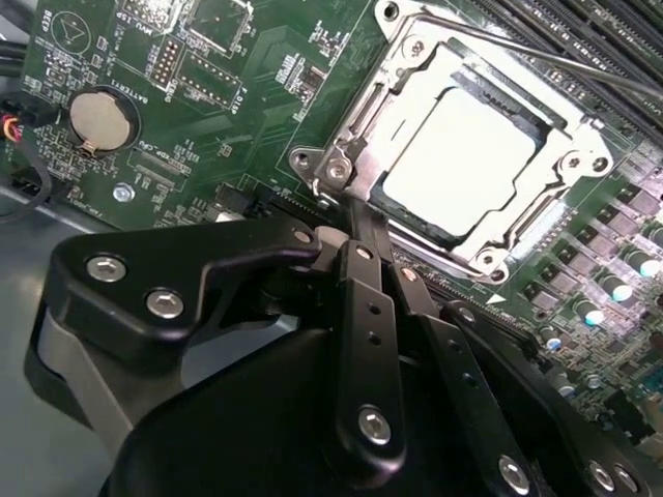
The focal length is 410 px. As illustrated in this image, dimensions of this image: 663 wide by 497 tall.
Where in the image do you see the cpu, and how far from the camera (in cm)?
(471, 155), 14.3 cm

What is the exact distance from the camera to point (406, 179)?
14.8 centimetres

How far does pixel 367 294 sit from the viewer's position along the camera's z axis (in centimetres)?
9.6

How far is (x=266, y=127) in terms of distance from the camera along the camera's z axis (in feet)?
0.48

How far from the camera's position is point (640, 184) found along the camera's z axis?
156mm

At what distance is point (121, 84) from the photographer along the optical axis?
141 millimetres

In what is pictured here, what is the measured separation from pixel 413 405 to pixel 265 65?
4.54 inches

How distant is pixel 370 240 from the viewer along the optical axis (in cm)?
13.3

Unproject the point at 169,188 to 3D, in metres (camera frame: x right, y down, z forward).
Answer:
(-0.062, -0.022, 0.158)

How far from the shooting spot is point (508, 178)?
5.84 inches

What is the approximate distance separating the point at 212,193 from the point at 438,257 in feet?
0.31

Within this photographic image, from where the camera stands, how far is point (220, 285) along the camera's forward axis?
0.09 meters

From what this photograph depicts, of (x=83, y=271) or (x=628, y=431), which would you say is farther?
(x=628, y=431)

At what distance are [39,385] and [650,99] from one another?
19.4 centimetres

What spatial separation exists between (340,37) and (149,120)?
73 mm

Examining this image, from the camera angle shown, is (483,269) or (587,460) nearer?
(587,460)

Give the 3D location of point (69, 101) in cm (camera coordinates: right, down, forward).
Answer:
(-9.2, -5.1, 14.3)

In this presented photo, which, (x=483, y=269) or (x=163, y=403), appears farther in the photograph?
(x=483, y=269)
